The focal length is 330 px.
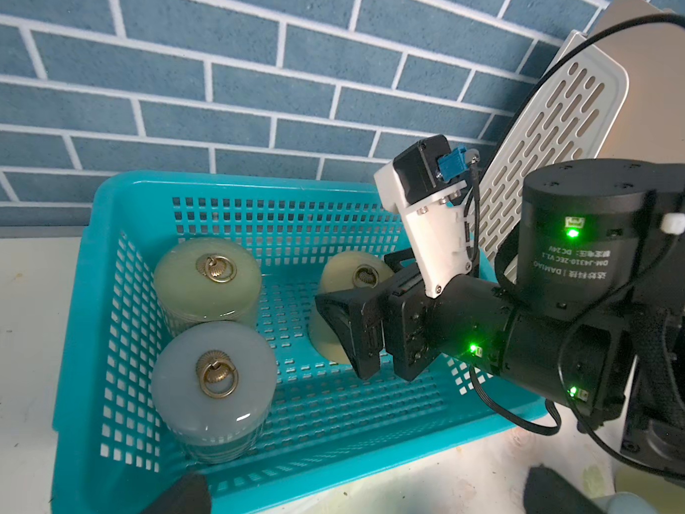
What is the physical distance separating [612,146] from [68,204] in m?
0.560

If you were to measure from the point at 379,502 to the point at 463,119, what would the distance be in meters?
0.417

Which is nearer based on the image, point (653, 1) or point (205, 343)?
point (205, 343)

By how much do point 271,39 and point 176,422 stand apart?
0.301m

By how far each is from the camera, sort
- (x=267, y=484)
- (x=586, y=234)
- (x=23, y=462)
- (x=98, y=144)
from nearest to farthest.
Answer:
1. (x=586, y=234)
2. (x=267, y=484)
3. (x=23, y=462)
4. (x=98, y=144)

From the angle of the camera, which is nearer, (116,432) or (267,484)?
(267,484)

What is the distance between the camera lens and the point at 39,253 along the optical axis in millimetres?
356

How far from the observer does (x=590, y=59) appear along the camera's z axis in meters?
0.313

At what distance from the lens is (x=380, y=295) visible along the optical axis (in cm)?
21.3

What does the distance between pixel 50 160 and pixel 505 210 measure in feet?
1.614

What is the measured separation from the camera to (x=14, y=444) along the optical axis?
10.16 inches

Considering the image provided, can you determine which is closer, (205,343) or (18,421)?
(205,343)

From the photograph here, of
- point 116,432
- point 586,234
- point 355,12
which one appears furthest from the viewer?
point 355,12

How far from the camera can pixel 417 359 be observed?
0.213m

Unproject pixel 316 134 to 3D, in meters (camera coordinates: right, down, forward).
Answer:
(-0.028, -0.129, 0.398)

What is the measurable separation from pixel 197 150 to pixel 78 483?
0.981ft

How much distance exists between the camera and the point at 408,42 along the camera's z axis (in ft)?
1.141

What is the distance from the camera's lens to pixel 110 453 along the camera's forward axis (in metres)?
0.199

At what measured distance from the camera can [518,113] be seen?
0.436 m

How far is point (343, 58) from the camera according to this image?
1.134ft

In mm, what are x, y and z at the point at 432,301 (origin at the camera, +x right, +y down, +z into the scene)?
(60, 29, 214)

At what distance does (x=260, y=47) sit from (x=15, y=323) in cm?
31.4

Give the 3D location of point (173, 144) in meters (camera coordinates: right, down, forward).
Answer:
(-0.171, -0.106, 0.368)
